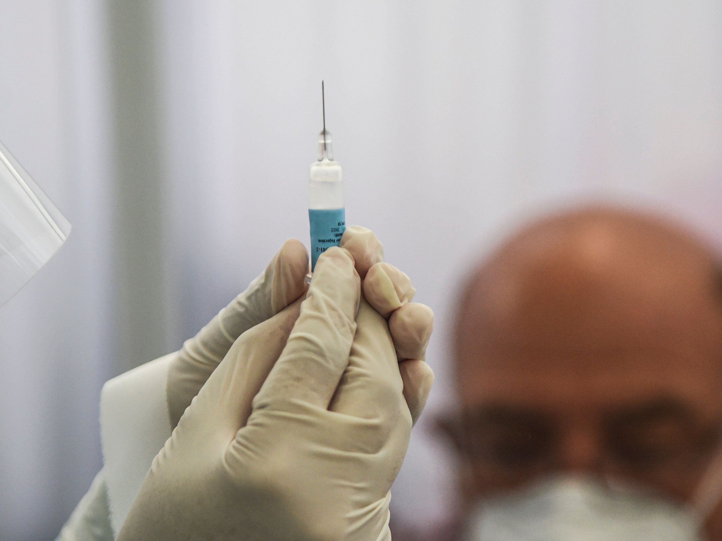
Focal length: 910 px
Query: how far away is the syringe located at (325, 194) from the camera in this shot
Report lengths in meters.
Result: Roughly 0.29 meters
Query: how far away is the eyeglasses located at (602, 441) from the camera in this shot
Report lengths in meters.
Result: Roughly 0.45 meters
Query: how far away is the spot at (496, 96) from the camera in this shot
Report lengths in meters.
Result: Roughly 0.50 meters
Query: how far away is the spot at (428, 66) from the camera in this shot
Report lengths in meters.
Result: Roughly 0.51 meters
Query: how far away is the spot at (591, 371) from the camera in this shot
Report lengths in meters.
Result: Roughly 0.45 meters
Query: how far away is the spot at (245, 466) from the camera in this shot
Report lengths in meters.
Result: Roughly 0.25 meters
